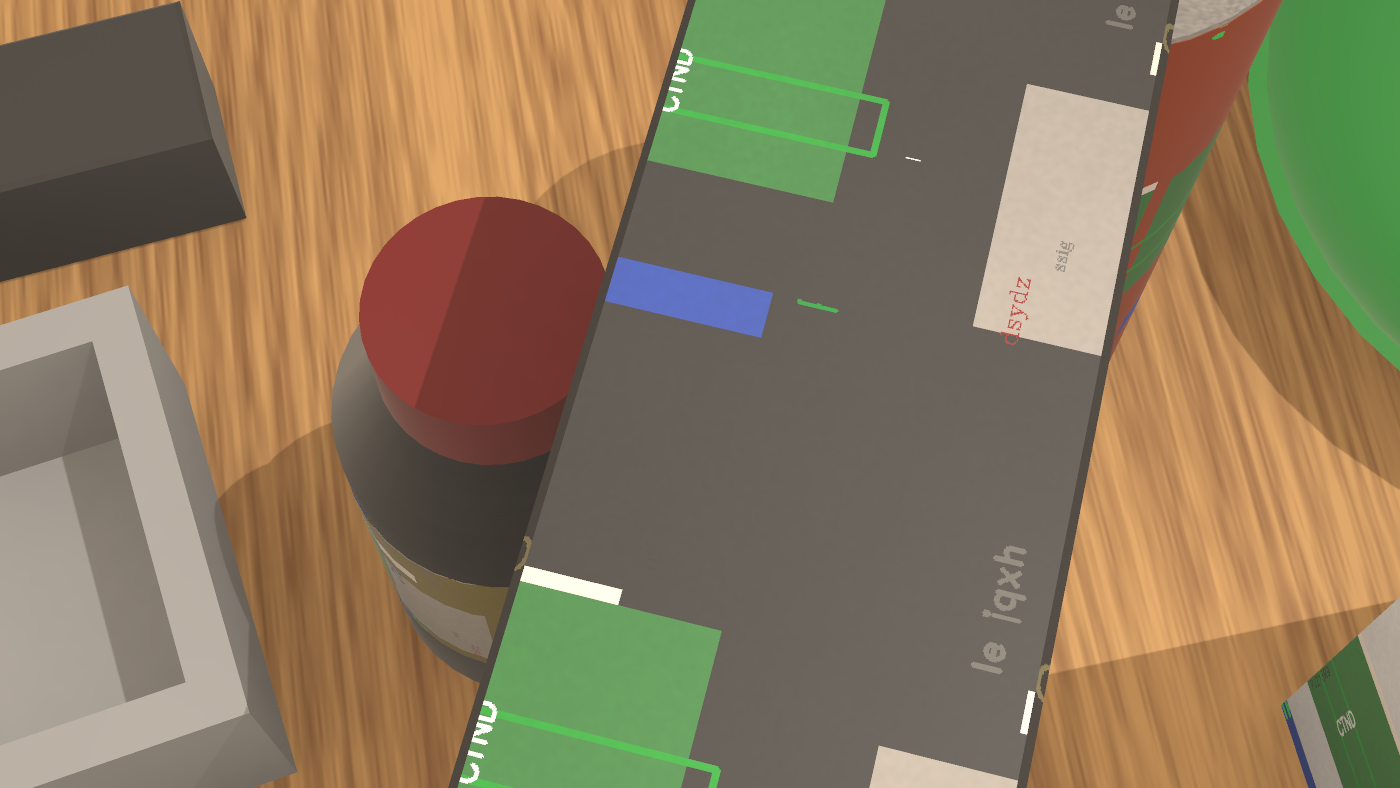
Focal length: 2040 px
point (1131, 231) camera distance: 6.6 inches
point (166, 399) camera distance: 12.0 inches
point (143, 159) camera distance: 12.8 inches
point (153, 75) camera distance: 12.9 inches
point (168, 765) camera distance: 11.3 inches
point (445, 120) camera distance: 14.1 inches
